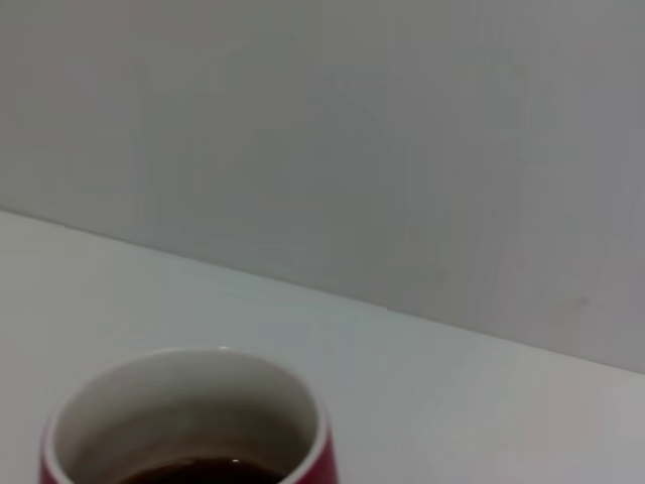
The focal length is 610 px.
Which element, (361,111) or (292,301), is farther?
(292,301)

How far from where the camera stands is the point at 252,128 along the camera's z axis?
1.399ft

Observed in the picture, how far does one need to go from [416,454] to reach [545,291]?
0.140 meters

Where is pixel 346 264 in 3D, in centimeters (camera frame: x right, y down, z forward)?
(1.2, 1.5, 43.9)

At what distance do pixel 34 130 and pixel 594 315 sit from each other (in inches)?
17.50

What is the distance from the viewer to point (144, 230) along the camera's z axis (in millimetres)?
499

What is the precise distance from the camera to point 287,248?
0.453 metres

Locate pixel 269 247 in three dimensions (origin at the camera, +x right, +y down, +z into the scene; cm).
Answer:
(-4.5, 0.3, 45.9)

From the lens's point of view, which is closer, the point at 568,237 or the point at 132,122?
the point at 568,237

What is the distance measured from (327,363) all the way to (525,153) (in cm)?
17.7

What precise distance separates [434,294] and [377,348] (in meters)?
0.056

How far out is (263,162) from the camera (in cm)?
43.3

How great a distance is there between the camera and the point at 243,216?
0.457 metres

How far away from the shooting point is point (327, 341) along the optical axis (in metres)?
0.411

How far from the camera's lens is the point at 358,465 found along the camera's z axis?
31.5 centimetres

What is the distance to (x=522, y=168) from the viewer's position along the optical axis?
36.6 centimetres

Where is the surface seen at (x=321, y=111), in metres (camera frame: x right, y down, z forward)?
(-0.005, -0.087, 0.402)

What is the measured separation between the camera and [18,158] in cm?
52.2

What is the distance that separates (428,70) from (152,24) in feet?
0.648

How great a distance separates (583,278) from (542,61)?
0.134 metres

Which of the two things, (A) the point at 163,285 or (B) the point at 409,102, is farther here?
(A) the point at 163,285
